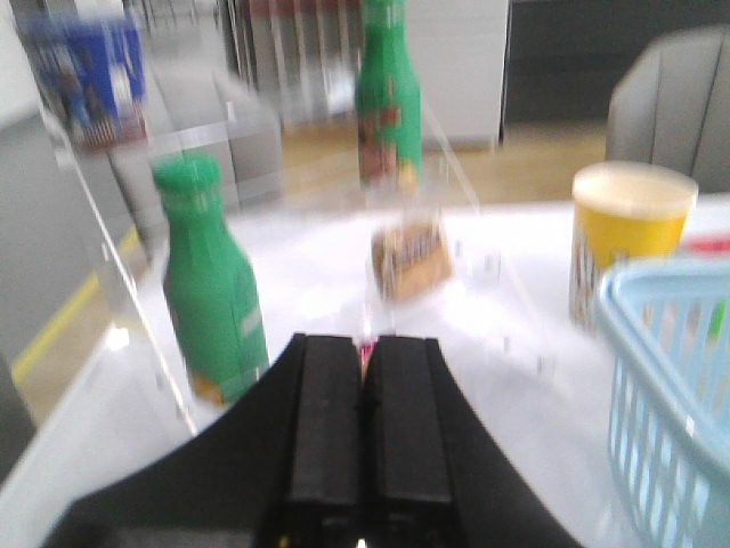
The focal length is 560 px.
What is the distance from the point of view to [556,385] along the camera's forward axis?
0.596 meters

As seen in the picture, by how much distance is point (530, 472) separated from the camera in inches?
19.82

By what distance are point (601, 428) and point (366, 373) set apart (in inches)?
20.10

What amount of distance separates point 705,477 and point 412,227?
0.309m

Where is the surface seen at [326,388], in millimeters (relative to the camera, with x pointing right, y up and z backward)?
(-7, -24, -95)

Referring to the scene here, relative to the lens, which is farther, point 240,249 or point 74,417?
point 74,417

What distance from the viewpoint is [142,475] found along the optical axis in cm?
6.8

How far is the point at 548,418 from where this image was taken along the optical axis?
0.557m

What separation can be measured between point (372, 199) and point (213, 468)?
0.513 m

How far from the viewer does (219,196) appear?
382 mm

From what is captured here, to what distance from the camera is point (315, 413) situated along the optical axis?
0.287 feet

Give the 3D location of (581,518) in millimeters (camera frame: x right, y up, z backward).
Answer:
(175, -220, -460)

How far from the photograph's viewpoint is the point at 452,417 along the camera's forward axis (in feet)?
0.289

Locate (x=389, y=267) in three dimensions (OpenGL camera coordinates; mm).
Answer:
(22, -18, -514)

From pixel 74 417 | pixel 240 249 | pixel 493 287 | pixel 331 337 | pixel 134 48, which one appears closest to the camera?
pixel 331 337

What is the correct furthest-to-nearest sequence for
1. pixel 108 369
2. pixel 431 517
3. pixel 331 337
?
pixel 108 369 → pixel 331 337 → pixel 431 517

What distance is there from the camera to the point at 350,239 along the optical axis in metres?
0.899

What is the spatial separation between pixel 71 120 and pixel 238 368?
9.35 inches

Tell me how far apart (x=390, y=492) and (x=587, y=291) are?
623mm

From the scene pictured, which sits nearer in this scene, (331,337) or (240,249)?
(331,337)

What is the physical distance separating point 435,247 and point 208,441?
0.463 metres

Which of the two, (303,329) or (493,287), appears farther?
(493,287)

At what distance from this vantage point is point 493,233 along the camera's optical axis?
0.888 meters
